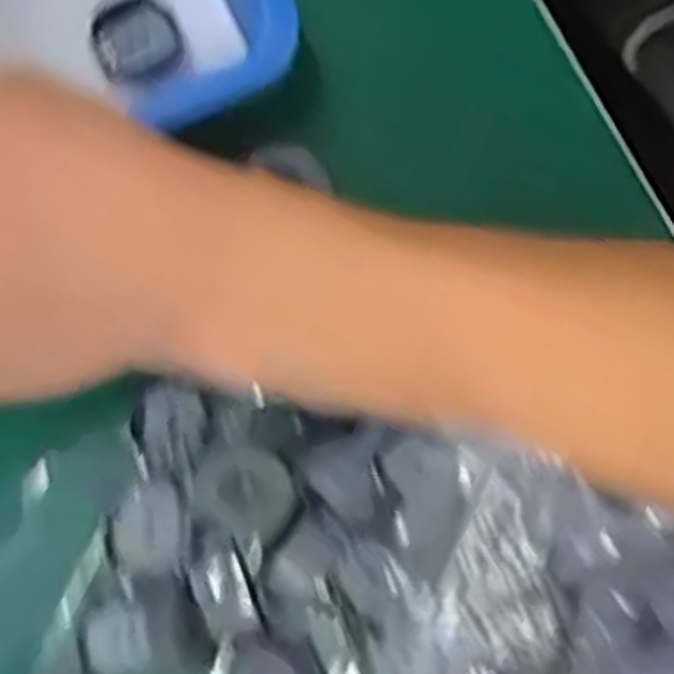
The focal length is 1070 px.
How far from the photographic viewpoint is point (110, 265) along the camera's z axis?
0.26m

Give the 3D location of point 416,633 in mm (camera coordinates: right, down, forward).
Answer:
(19, 73, 272)

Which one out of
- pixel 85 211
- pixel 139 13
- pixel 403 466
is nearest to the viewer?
pixel 85 211

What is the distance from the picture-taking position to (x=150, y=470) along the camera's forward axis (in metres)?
0.31

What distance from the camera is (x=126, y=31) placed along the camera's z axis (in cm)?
32.7

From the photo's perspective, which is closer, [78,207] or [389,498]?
[78,207]

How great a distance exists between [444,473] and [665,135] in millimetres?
143

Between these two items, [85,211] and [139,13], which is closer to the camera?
[85,211]

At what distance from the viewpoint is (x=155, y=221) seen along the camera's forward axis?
0.26m

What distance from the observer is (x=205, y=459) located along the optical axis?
30.8cm

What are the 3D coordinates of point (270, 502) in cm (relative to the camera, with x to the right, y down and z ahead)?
(-1.9, 4.6, 30.2)

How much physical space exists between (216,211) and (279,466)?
0.08m

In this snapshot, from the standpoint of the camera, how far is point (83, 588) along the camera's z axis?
306 mm

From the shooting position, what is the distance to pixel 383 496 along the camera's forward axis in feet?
0.97

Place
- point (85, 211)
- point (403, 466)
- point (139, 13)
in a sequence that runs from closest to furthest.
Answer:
point (85, 211)
point (403, 466)
point (139, 13)

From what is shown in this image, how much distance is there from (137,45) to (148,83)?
0.01m

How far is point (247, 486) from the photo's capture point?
0.30 m

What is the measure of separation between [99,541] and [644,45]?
228 mm

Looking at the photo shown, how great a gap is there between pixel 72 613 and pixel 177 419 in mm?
60

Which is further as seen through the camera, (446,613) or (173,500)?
(173,500)

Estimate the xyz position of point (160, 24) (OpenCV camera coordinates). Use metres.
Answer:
(-0.055, -0.098, 0.330)

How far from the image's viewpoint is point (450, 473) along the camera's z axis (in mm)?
284
